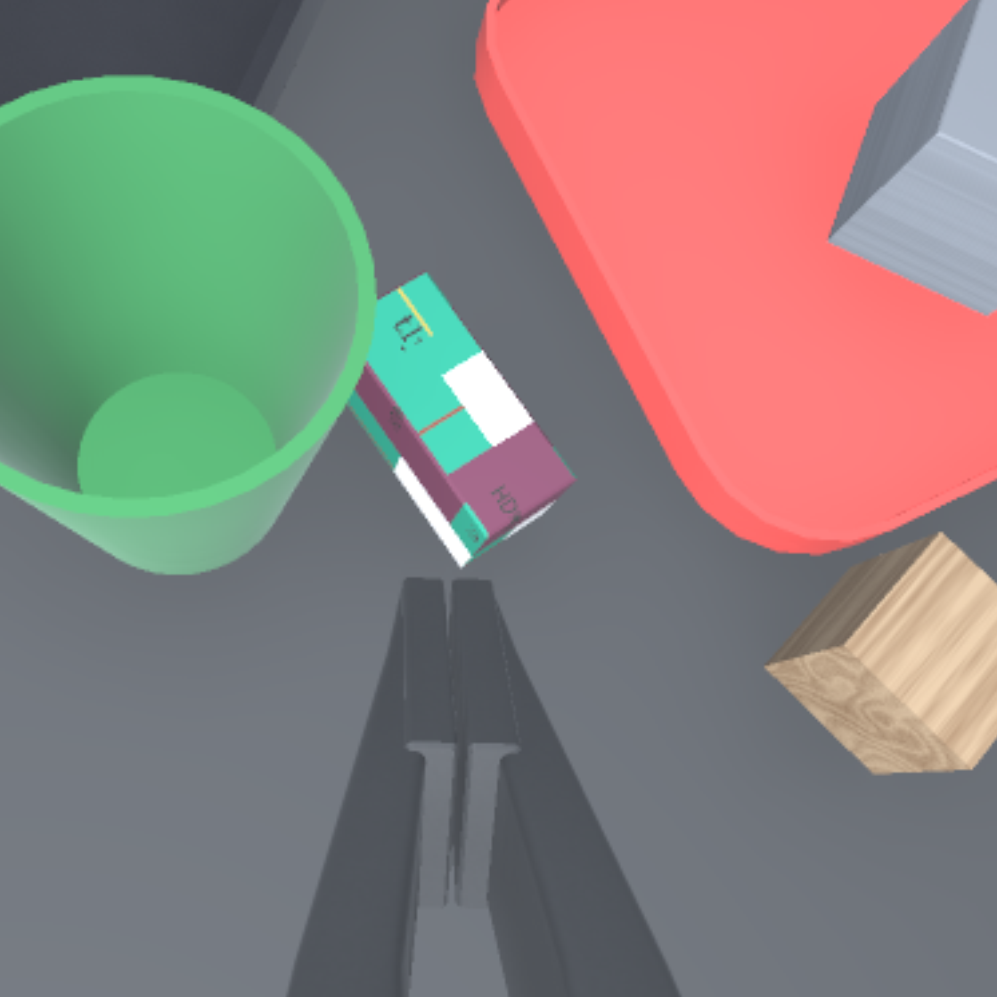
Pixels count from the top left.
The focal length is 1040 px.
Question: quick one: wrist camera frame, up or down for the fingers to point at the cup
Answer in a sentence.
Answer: Camera frame says up.

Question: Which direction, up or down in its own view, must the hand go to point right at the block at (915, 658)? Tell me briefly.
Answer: Needs to go down.

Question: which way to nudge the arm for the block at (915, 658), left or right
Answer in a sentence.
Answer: Pretty sure it's right.

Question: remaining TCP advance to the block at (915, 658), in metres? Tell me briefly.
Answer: 0.062 m.

